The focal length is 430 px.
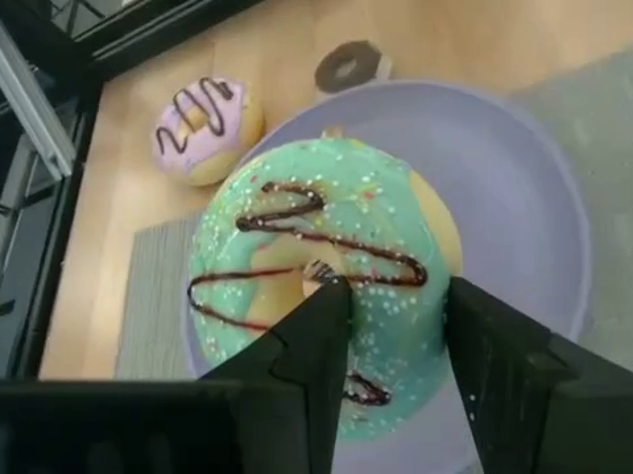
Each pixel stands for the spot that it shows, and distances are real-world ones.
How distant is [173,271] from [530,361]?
0.258 metres

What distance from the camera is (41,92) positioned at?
399mm

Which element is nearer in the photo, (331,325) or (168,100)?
(331,325)

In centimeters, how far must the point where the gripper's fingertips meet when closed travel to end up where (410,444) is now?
9.8

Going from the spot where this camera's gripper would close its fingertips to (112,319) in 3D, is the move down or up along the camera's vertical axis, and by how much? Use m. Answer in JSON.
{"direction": "down", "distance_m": 0.036}

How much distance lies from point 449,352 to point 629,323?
0.107 meters

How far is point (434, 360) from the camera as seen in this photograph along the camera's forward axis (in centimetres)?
10.0

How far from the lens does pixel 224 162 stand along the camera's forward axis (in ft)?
0.927

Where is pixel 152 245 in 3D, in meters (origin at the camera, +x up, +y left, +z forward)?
(-0.006, 0.114, 0.310)

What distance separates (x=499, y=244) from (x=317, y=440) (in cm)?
14.5

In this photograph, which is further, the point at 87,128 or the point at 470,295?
the point at 87,128

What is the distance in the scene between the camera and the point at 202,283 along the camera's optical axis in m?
0.117

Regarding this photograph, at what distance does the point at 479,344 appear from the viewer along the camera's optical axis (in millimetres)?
81

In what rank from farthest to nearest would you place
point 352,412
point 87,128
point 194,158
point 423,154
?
point 87,128, point 194,158, point 423,154, point 352,412

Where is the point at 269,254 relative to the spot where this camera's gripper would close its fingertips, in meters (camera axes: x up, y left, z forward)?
(0.014, 0.032, 0.002)

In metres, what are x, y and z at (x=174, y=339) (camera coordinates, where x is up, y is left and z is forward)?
(-0.061, 0.084, 0.264)

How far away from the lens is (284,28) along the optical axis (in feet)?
1.143

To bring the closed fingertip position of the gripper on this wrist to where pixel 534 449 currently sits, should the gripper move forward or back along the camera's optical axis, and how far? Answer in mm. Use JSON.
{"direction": "back", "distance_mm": 46}

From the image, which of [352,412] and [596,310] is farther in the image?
[596,310]

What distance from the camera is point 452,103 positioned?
217 mm

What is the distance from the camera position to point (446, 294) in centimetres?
9.9

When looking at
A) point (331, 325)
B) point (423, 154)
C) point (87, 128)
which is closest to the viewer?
point (331, 325)

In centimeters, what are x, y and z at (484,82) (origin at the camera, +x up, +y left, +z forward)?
(8.8, -9.6, 23.6)

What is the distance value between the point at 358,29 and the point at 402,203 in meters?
0.251

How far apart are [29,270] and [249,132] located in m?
0.220

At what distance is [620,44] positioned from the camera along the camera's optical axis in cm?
20.6

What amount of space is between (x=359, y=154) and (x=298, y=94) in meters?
0.216
